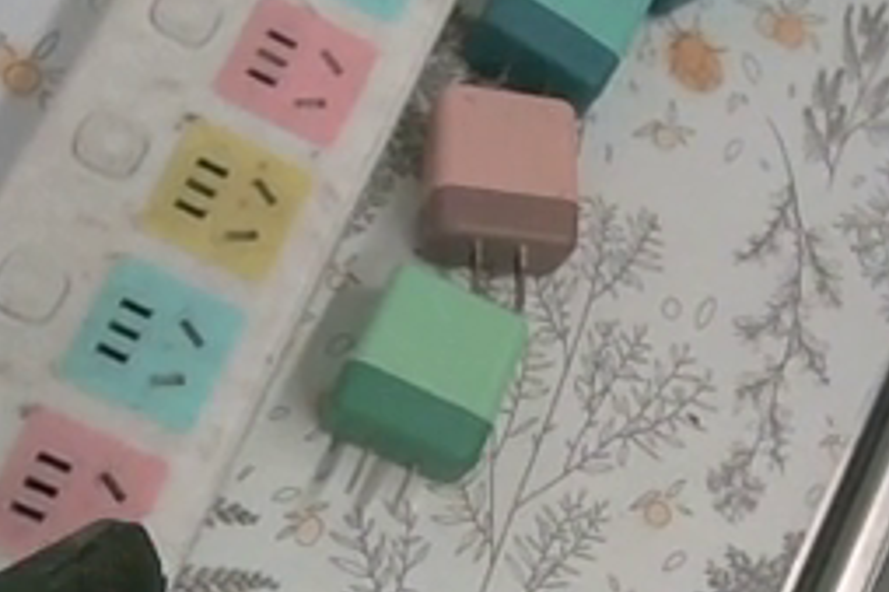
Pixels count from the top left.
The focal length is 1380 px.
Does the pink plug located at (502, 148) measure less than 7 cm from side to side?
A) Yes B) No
A
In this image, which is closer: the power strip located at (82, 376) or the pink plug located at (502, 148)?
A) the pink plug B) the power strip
B
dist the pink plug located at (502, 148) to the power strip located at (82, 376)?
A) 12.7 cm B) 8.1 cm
A
